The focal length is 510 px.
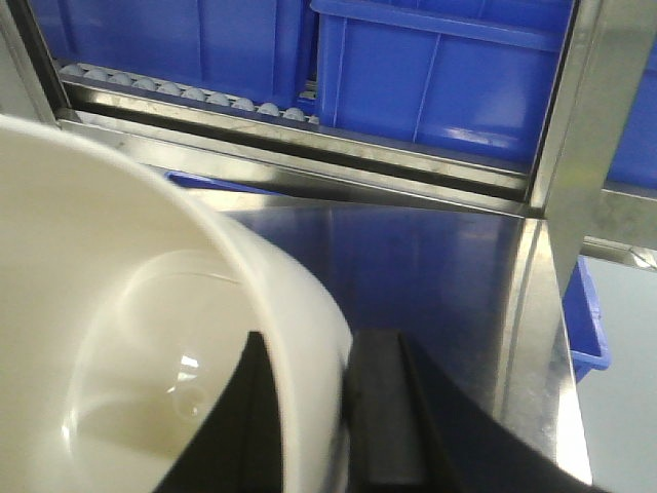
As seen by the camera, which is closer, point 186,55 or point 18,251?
point 18,251

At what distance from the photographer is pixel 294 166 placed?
1.859ft

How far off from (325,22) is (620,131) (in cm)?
29.5

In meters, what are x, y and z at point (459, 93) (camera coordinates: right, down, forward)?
(0.138, -0.140, 0.532)

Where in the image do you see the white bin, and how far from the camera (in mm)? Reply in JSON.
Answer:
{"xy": [123, 339], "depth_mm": 165}

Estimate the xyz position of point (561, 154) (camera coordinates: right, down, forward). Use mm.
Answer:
(214, -67, 467)

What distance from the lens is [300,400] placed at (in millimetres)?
81

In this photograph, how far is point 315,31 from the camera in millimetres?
614

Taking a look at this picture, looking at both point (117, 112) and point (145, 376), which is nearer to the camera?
point (145, 376)

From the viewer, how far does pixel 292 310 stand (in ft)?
0.305

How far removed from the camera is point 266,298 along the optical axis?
8.6 centimetres

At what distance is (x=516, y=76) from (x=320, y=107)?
21.1 centimetres

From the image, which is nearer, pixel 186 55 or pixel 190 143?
pixel 190 143

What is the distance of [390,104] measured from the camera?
558 millimetres

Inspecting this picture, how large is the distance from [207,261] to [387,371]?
0.077 meters

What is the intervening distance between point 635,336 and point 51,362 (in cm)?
145.1

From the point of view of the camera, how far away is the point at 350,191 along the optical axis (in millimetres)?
565

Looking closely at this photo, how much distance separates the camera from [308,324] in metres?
0.098
